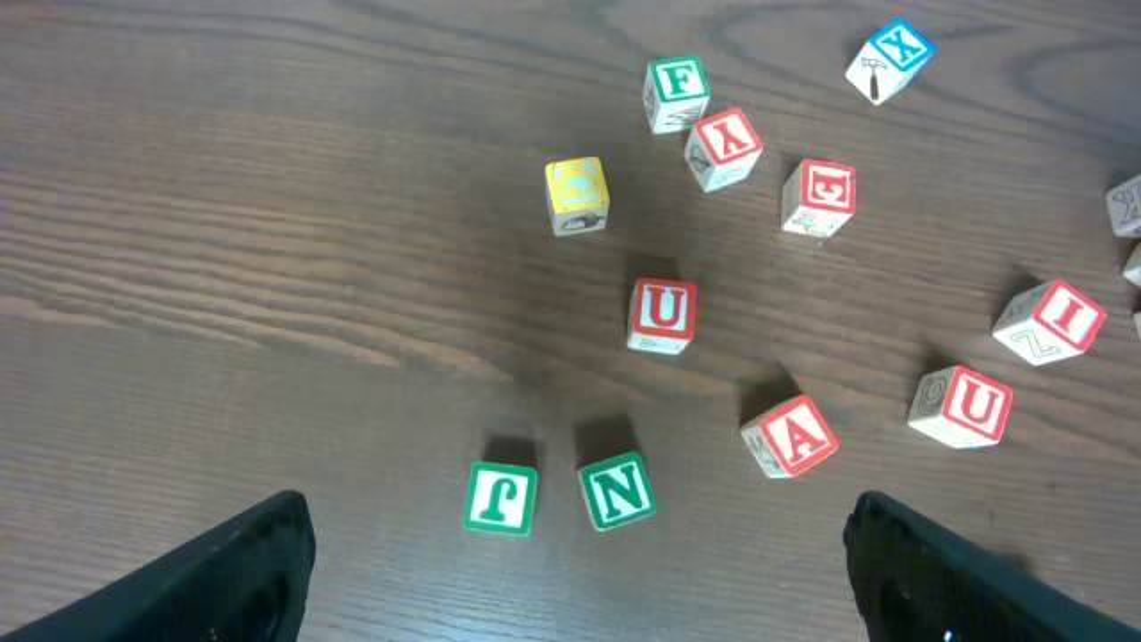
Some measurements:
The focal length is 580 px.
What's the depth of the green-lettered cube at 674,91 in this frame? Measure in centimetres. Approx. 32.9 cm.
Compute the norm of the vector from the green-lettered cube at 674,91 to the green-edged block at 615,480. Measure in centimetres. Approx. 21.7 cm.
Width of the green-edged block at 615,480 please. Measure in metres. Approx. 0.029 m.
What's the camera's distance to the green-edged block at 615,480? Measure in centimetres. Approx. 26.5 cm.
